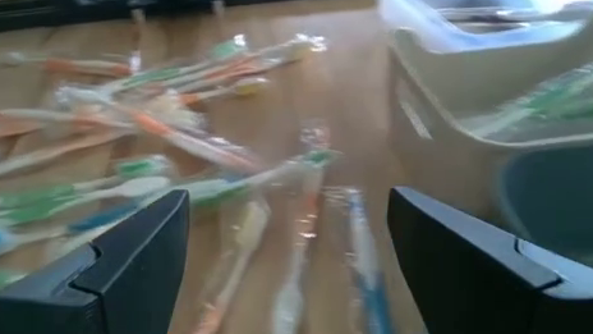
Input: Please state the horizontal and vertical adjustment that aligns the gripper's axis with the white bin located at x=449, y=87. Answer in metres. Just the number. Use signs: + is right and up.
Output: [+0.142, -0.028]
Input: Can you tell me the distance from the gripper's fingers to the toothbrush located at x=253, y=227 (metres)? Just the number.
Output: 0.153
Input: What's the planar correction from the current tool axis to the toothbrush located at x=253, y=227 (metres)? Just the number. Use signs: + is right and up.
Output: [-0.013, -0.090]
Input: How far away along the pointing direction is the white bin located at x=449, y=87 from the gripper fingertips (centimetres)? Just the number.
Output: 22.6
